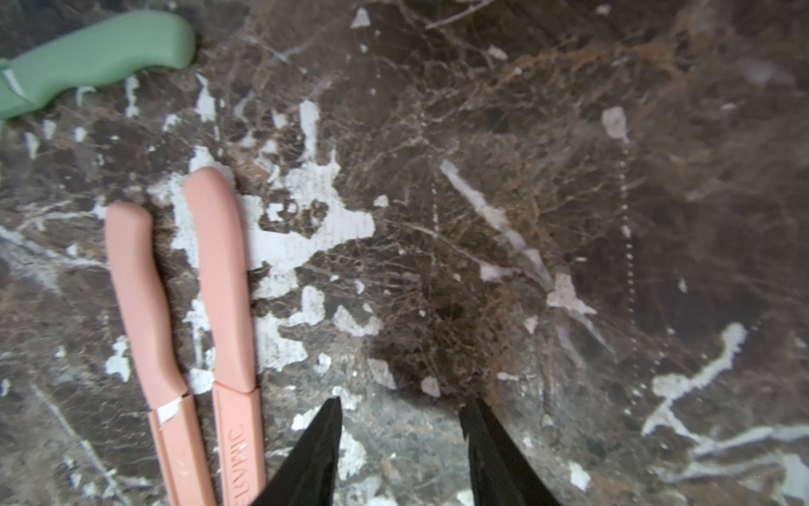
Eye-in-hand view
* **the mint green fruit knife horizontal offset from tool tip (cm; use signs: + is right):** -13
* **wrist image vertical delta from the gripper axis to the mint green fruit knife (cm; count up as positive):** +10
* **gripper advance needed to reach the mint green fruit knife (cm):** 7
